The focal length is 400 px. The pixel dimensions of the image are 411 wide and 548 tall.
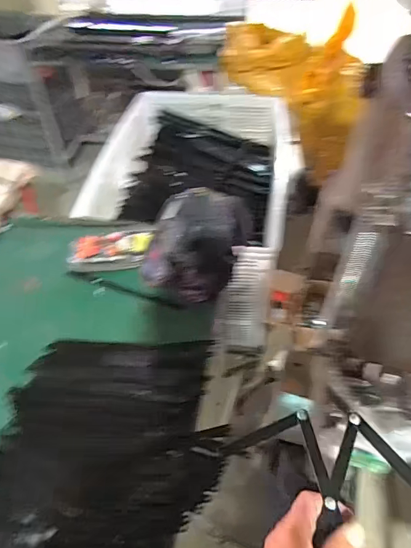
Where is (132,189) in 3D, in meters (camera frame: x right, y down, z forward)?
(-0.344, -0.399, 1.887)

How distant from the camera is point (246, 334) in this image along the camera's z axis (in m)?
1.430

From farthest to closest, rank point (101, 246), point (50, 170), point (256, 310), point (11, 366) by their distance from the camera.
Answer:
point (50, 170) → point (256, 310) → point (101, 246) → point (11, 366)

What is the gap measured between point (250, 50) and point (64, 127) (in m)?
1.233

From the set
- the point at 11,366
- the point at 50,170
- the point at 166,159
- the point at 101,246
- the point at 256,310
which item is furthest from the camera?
the point at 50,170

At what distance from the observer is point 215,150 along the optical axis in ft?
6.572

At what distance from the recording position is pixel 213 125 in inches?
80.41

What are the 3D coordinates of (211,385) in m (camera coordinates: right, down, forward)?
(0.022, 0.387, 1.389)

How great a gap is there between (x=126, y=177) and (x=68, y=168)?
92.1cm

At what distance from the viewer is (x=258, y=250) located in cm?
133.4

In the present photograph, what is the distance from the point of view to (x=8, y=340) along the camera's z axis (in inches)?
35.35

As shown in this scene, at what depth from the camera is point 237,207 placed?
1.725m

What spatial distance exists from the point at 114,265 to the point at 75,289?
121 mm

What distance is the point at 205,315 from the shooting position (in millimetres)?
931

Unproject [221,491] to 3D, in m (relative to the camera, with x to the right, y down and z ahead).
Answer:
(0.048, 0.668, 1.232)

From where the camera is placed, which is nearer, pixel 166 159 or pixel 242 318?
pixel 242 318

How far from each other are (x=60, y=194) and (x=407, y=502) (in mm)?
2434

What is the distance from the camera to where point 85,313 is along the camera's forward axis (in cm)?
96.7

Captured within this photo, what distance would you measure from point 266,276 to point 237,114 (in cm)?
106.6

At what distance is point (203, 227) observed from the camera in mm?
900

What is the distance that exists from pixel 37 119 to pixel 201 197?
201.0cm

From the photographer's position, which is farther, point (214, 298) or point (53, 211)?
point (53, 211)

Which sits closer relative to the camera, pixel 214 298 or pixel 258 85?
pixel 214 298
